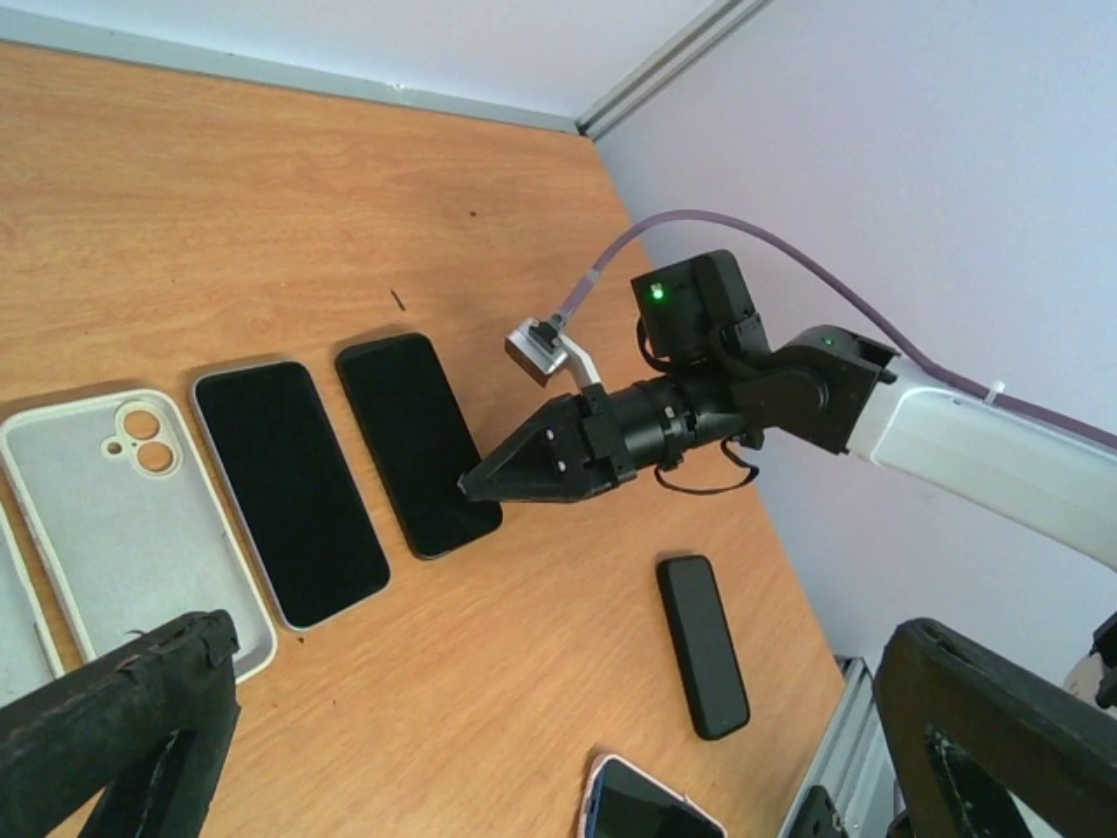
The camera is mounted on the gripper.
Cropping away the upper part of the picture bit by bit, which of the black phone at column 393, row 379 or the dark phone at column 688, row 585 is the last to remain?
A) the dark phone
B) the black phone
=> A
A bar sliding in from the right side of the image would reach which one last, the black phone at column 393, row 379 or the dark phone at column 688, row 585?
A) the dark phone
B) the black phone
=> B
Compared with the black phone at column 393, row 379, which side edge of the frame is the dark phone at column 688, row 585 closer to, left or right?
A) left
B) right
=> B
